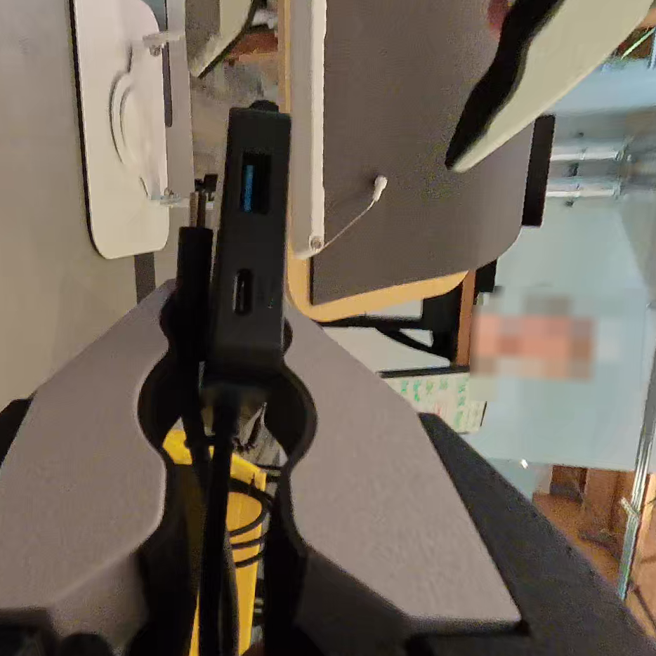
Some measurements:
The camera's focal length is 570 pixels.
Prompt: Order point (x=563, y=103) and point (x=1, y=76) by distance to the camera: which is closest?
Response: point (x=1, y=76)

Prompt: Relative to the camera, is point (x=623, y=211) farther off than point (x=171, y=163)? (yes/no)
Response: Yes.

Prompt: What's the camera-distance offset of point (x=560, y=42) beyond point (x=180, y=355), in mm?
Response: 34

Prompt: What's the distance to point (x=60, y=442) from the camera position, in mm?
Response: 79

